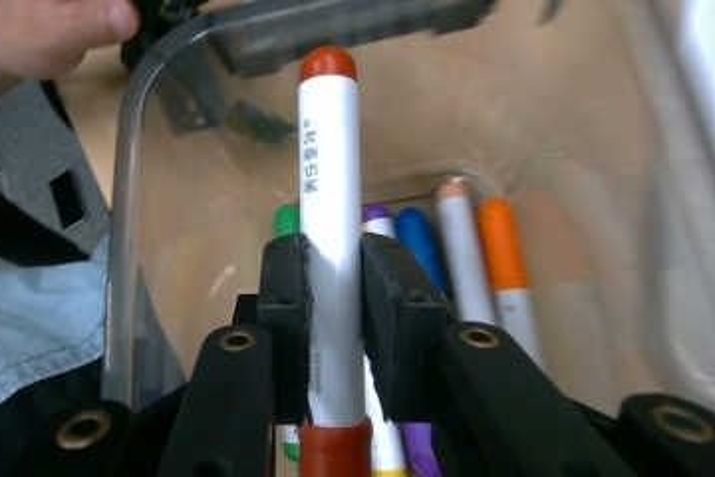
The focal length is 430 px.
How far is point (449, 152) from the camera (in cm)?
24.7
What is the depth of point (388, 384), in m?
0.077
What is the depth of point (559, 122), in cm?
23.4
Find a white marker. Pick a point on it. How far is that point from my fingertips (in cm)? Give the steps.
Where the fingertips would meet: pixel (329, 263), depth ≈ 11.2 cm
White marker: pixel (455, 213), depth ≈ 21.8 cm
Forward = object depth - fingertip depth = 21.8 - 11.2 = 10.6 cm
Right of the fingertips ≈ 7.2 cm
Down from the fingertips ≈ -1.9 cm
Distance = √(forward² + right² + down²) = √(10.6² + 7.2² + (-1.9)²) = 13.0 cm
